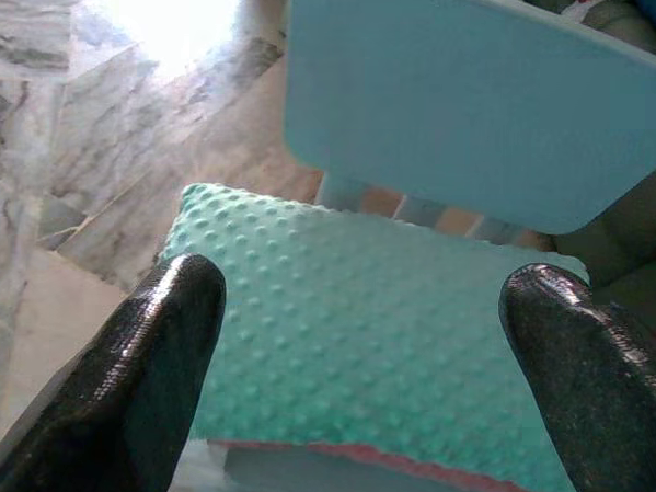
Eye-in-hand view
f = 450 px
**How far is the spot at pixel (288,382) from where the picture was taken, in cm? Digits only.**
33.7

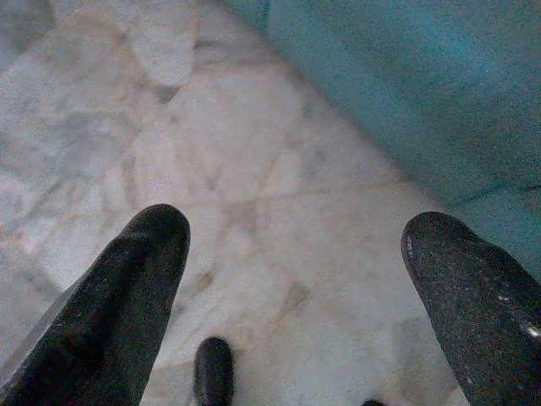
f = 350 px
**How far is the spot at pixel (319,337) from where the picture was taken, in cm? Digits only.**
68.1

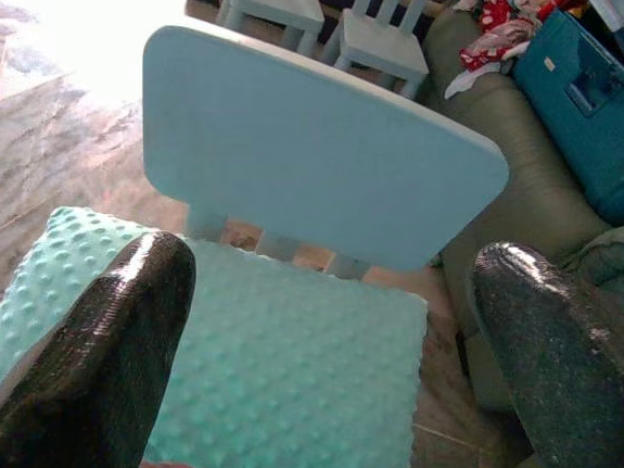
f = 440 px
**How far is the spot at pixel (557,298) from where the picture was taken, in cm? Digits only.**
7.7

